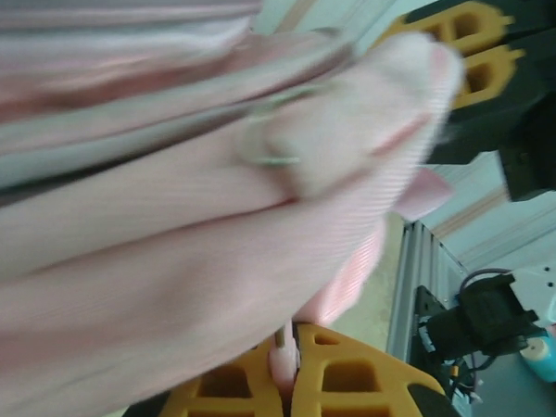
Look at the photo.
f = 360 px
I want to know how far the spot at pixel (522,250) is from the camera.
28.7 inches
How far is the spot at pixel (423,354) from me, looking through this camera?
19.2 inches
Could you check which is nearer to the camera, the spot at pixel (465,377) or the spot at pixel (336,342)?
the spot at pixel (336,342)
Which of these two is further from the camera: the spot at pixel (487,92), the spot at pixel (428,230)?
the spot at pixel (428,230)
For this image, determine the depth of the spot at pixel (504,39).
4.5 inches
Length of the straight line joining the spot at pixel (522,250) and the spot at pixel (487,92)?
29.9 inches
